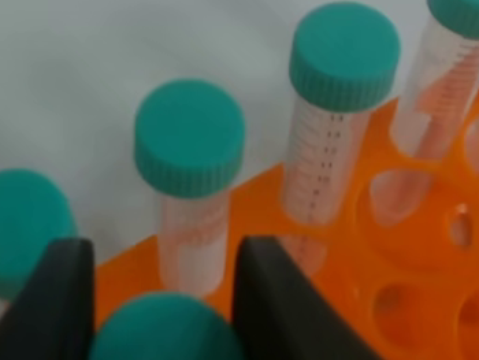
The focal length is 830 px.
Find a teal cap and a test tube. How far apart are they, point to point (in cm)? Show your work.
Teal cap: pixel (346, 43), depth ≈ 15.6 cm
Test tube: pixel (188, 119), depth ≈ 14.9 cm
Offset across the image ≈ 3.3 cm
Depth offset = 15.6 - 14.9 = 0.7 cm
Distance = √(offset across the image² + depth offset²) = √(3.3² + 0.7²) = 3.4 cm
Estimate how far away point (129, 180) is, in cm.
29.9
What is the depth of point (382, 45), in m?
0.15
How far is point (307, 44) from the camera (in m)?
0.16
